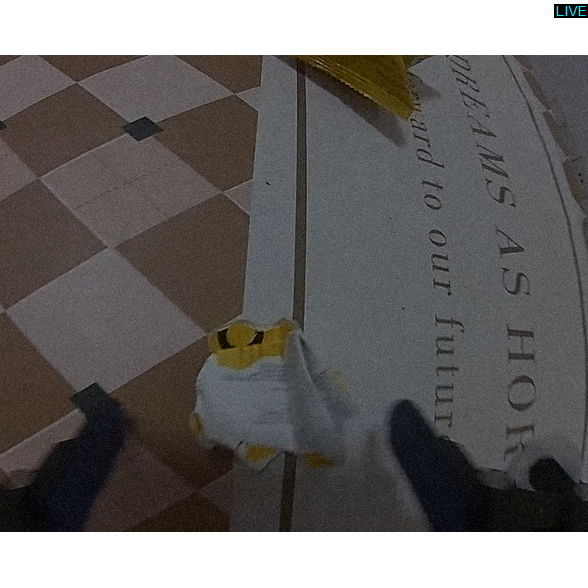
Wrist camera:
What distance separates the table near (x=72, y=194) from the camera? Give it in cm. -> 12.9 centimeters
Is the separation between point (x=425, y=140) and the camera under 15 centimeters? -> no
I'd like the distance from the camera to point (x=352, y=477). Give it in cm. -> 13.6 centimeters
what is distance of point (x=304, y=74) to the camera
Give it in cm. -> 18.0 centimeters
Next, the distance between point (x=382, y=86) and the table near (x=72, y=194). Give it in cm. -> 15.7 centimeters
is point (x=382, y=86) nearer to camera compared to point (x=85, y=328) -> no
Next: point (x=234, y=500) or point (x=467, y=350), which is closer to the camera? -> point (x=234, y=500)
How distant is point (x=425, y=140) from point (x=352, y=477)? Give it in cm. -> 18.2 centimeters
